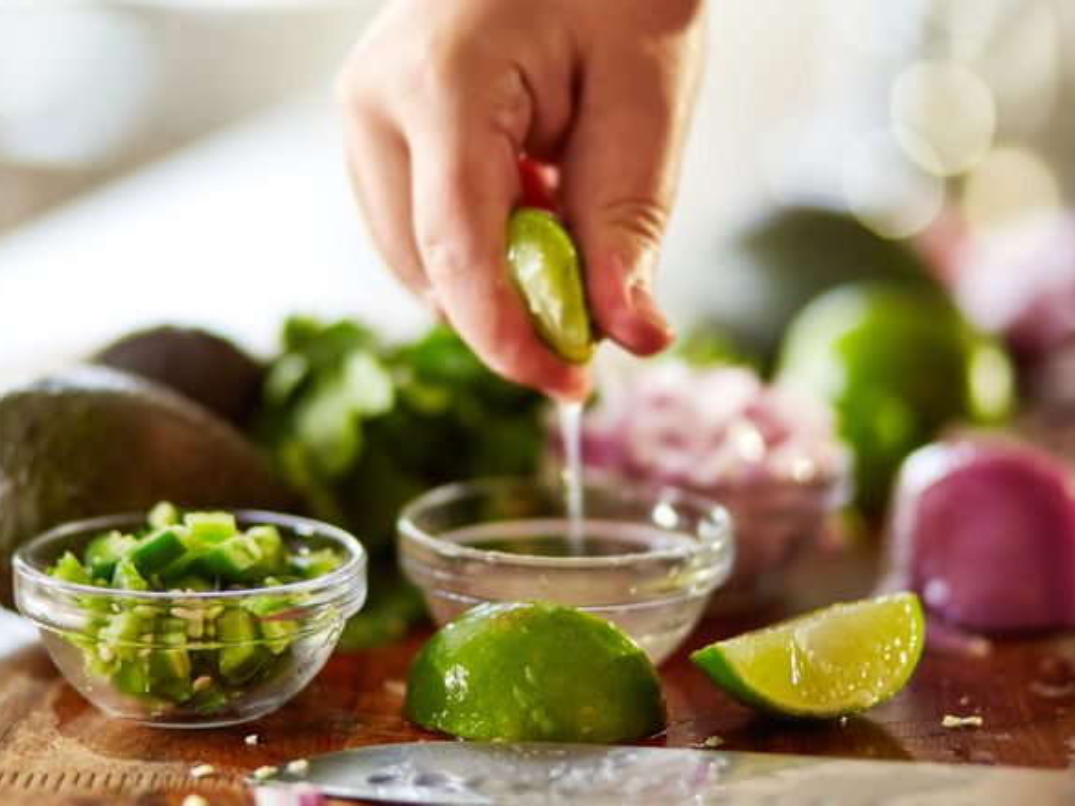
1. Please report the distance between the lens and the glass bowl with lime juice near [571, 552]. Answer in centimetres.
56.5 cm
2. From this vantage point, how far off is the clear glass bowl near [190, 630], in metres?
0.467 m
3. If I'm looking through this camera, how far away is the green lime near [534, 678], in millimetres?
472 mm
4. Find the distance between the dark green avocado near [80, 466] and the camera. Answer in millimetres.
533 mm
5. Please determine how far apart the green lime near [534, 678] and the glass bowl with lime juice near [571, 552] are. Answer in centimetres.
9.6 cm
